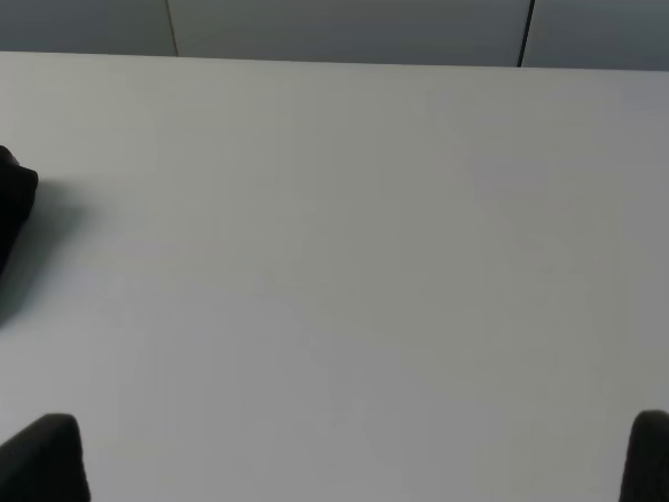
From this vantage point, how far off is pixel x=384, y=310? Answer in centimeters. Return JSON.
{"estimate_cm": 46.1}
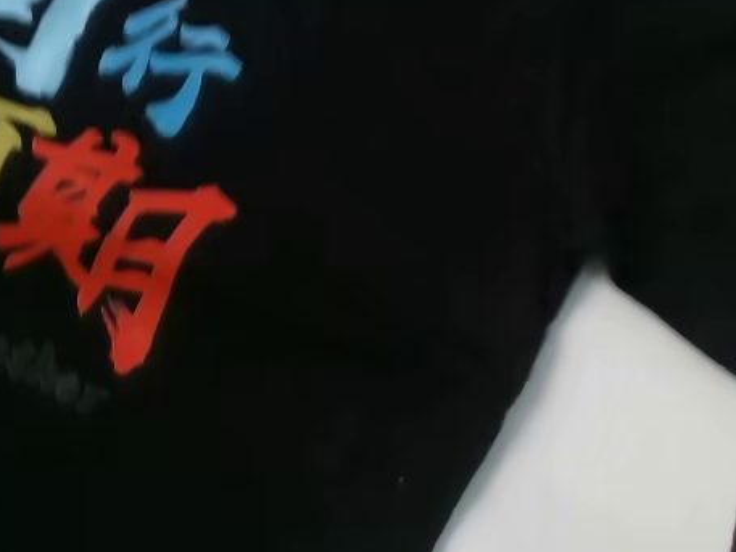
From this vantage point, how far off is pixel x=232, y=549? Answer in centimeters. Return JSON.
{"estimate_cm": 30.4}
